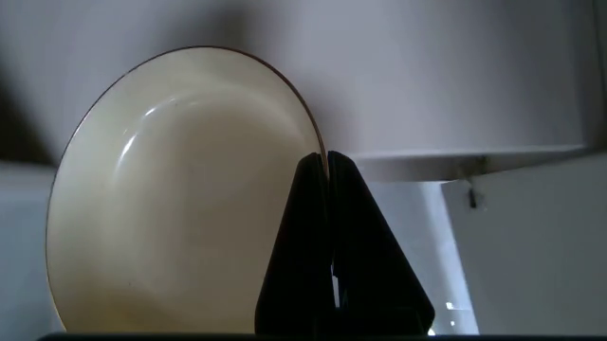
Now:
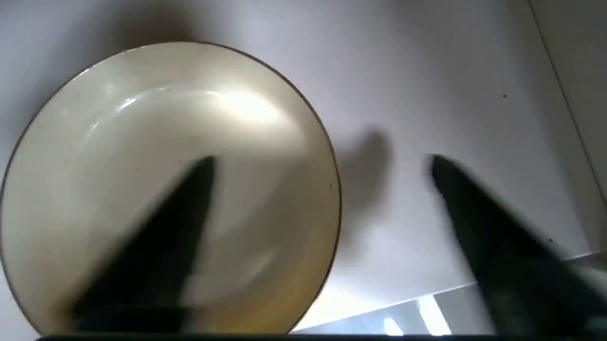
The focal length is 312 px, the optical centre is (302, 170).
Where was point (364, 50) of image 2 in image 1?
out of view
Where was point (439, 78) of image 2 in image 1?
[500, 0]
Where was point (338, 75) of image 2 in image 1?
out of view
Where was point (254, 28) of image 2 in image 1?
out of view
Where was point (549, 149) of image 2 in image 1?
[573, 60]
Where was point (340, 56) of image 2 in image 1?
out of view
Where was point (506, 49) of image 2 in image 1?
out of view
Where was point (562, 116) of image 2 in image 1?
[591, 37]
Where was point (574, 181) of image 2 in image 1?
[586, 87]
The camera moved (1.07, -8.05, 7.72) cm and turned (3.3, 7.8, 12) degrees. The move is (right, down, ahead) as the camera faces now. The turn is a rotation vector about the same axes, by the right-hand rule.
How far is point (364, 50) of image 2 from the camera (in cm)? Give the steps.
In image 1: out of view, so can't triangulate
Estimated depth ≈ 16.2 cm
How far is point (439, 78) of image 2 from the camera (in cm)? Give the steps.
In image 1: (500, 0)
Lens distortion: small
Corrected for the turn = (500, 0) rotated by (-3.3, -7.8, -12) degrees = (407, 3)
Parallax in y = 3 - 78 = -75 px
Pixels from centre = 3 - 170 = -167 px
Depth = (focal length * move down - pixels from centre * move ahead) / parallax = (312 * (-8.05) - (-167) * 7.72) / (-75) = (-2511.6 - (-1289.24)) / (-75) = -1222.36 / (-75) = 16.3 cm
